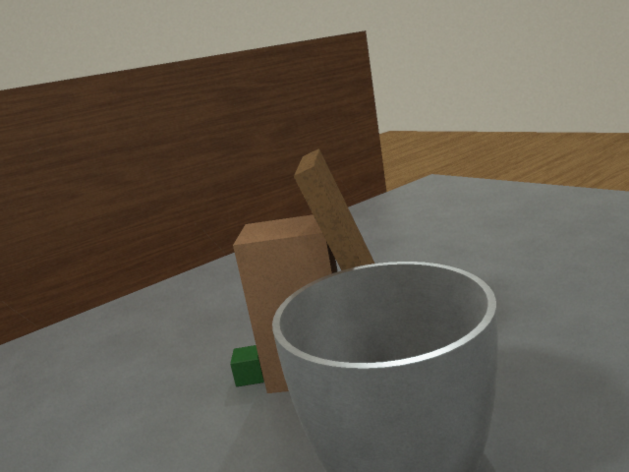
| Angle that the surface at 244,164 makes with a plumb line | 0 deg |
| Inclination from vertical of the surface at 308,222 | 90 deg |
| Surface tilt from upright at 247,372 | 0 deg |
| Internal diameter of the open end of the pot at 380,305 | 4.9 inches |
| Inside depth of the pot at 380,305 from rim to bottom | 4.3 inches |
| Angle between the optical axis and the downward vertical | 71 deg |
